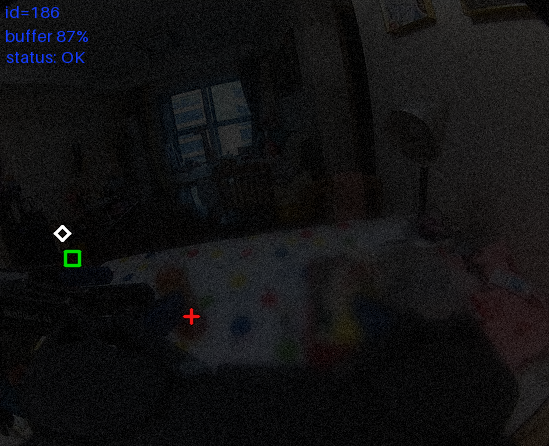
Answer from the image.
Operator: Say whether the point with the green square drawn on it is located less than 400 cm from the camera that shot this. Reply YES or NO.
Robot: YES
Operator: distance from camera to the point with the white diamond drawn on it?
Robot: Approx. 218 cm
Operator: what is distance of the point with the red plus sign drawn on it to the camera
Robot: Approx. 46 cm
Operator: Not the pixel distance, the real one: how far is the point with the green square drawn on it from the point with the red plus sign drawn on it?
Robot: Approx. 261 cm
